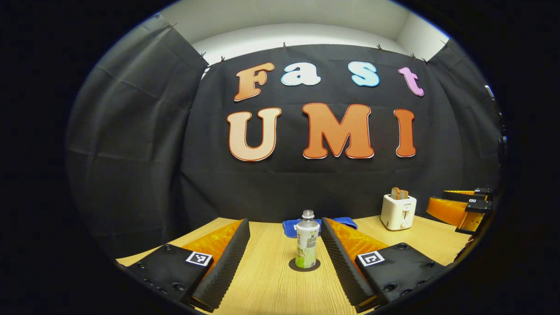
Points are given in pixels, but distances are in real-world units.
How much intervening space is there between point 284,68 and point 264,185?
0.820 m

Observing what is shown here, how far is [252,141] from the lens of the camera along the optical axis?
748 millimetres

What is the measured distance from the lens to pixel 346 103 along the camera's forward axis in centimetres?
67.8

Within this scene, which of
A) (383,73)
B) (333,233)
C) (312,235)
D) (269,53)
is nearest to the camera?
(333,233)

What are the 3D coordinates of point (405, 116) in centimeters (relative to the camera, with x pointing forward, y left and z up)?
(57.8, -70.3, 26.5)

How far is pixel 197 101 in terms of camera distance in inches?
35.16

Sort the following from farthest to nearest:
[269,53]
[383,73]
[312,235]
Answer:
[269,53] > [383,73] > [312,235]

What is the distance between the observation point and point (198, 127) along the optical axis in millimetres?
829

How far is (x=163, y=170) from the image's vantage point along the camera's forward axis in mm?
611

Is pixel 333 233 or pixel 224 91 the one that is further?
pixel 224 91

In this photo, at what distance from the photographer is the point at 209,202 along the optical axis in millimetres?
751

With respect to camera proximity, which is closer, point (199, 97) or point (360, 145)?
point (360, 145)

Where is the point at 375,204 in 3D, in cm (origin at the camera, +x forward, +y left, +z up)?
(63.4, -50.5, -28.6)

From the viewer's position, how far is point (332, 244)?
0.101 metres

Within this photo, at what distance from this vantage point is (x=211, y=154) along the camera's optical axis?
2.564ft

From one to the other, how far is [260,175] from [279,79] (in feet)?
2.131

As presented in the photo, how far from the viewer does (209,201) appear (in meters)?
0.751

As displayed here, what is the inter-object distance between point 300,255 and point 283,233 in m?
0.292

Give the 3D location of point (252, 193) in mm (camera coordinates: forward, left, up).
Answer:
(714, 139, -204)

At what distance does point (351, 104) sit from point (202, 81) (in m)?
1.124

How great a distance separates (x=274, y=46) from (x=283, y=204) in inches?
53.65

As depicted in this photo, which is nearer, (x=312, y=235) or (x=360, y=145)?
(x=312, y=235)

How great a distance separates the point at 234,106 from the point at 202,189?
59.1 cm
